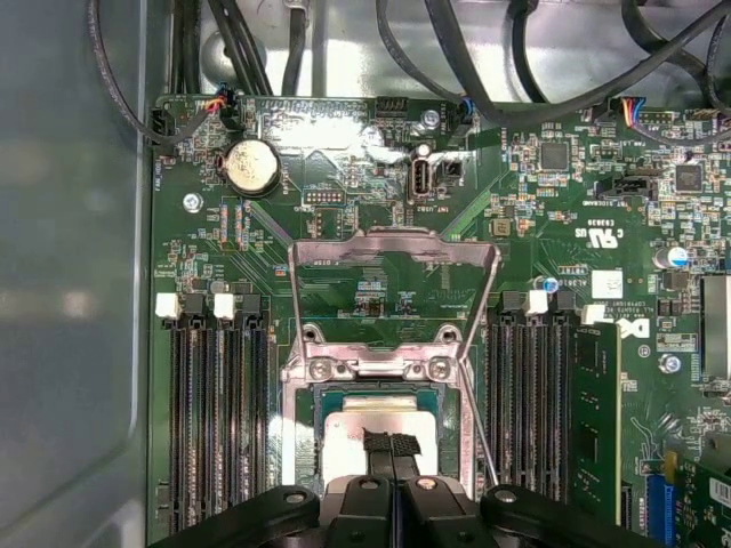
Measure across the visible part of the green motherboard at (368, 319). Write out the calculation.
Physical size ≈ 22.5 cm
Edges: (152, 318), (702, 322)
Size in pixels = sqrt((702 - 152)^2 + (322 - 318)^2) = 550 px
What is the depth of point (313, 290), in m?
0.181
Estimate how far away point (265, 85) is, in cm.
19.3
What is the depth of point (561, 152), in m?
0.186
